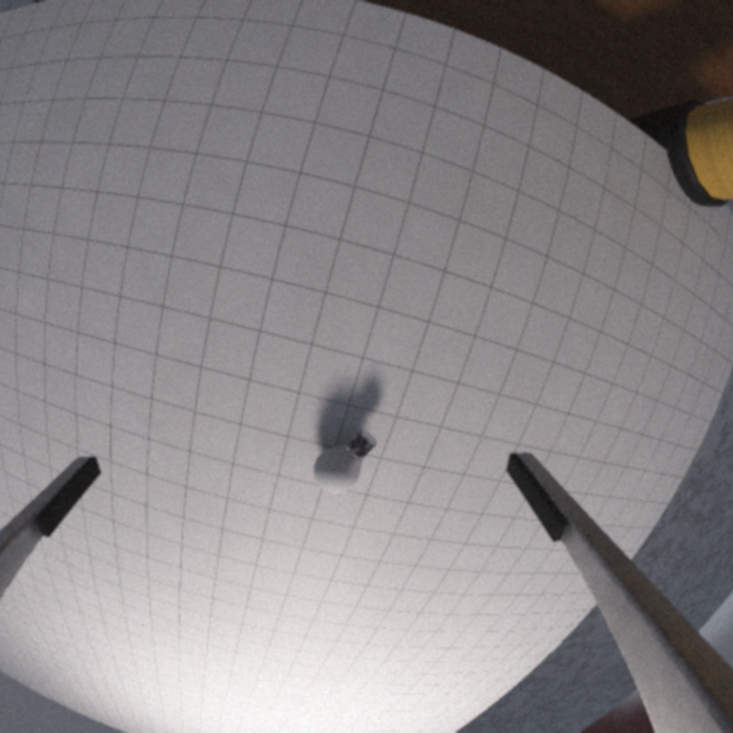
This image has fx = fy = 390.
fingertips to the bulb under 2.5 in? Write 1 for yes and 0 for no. 0
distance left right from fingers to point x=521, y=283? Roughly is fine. Right by 5 in.
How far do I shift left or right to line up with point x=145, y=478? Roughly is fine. Left by 5 in.
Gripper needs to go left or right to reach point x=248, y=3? Left.
